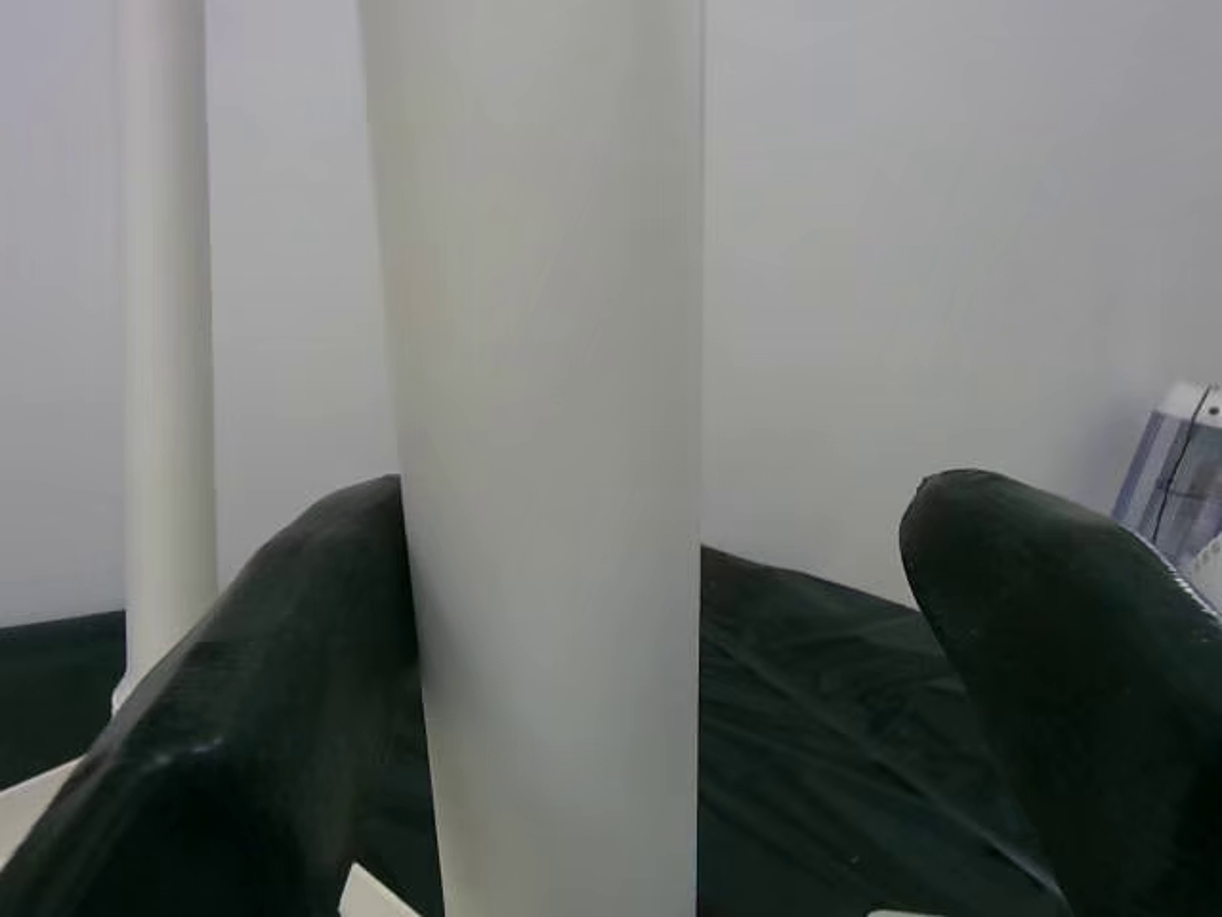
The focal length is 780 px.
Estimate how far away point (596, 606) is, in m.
0.078
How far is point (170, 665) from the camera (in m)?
0.061
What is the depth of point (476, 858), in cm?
8.8
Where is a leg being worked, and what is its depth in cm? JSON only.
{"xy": [545, 461], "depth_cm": 7.4}
